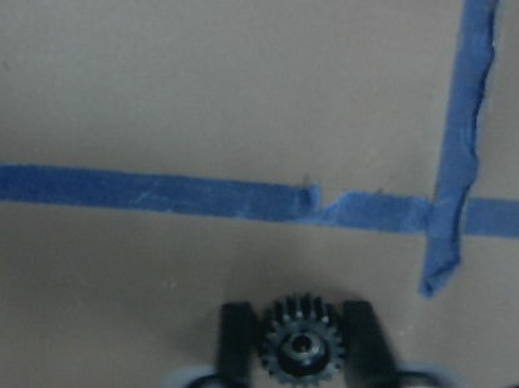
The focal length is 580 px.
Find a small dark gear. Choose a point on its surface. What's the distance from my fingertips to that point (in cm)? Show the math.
Where the fingertips would meet: pixel (298, 339), depth ≈ 16.0 cm
Small dark gear: pixel (313, 359), depth ≈ 12.8 cm
Ahead = object depth - fingertip depth = 12.8 - 16.0 = -3.2 cm
Right of the fingertips ≈ 0.1 cm
Down from the fingertips ≈ -0.7 cm
Distance = sqrt(ahead^2 + right^2 + down^2) = sqrt((-3.2)^2 + 0.1^2 + (-0.7)^2) = 3.3 cm
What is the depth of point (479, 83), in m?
0.141
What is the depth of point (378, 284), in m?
0.152
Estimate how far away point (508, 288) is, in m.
0.152
